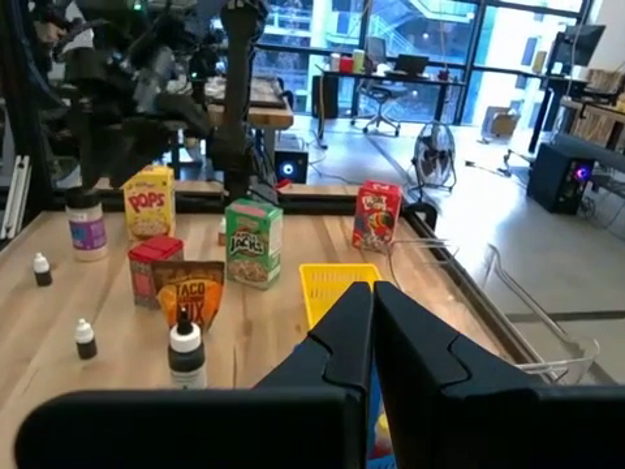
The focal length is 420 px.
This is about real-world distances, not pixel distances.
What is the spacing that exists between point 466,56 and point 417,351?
4.796 m

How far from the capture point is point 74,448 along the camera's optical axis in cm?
3.7

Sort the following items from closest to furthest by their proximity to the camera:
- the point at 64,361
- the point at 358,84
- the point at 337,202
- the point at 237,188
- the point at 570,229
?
1. the point at 64,361
2. the point at 237,188
3. the point at 337,202
4. the point at 570,229
5. the point at 358,84

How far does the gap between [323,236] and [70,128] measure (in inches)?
17.94

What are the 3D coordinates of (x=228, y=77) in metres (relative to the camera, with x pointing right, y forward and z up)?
(-0.152, 0.787, 0.287)

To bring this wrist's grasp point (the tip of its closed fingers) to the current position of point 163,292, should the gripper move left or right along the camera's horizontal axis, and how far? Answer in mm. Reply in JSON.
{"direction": "left", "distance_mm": 188}

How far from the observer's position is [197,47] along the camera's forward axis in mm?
570

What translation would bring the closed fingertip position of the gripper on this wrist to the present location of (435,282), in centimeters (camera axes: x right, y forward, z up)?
(18.8, 59.0, -6.1)

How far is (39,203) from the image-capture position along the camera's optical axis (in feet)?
2.640

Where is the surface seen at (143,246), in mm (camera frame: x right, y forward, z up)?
(-220, 572, -16)

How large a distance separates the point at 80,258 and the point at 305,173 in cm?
195.8

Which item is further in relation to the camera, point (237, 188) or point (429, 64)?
point (429, 64)

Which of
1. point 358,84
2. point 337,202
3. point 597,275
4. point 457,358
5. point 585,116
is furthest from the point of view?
point 358,84

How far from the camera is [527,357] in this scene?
52.3 centimetres

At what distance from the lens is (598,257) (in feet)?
8.466

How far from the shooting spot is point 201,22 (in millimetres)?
565

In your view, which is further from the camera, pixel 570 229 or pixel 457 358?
pixel 570 229

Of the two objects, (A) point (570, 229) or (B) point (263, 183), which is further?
(A) point (570, 229)

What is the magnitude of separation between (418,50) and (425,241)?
3.902 metres

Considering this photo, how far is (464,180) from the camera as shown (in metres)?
3.710

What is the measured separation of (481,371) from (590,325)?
2.332 meters

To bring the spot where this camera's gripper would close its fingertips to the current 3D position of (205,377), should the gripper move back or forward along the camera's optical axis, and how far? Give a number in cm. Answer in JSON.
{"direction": "forward", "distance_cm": 32.7}

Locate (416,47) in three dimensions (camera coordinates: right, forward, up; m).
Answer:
(1.030, 4.139, 1.854)

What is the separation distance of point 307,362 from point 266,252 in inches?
21.64

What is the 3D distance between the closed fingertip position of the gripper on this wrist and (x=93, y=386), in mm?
456

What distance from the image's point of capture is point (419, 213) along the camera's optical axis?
0.905 m

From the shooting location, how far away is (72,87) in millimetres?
461
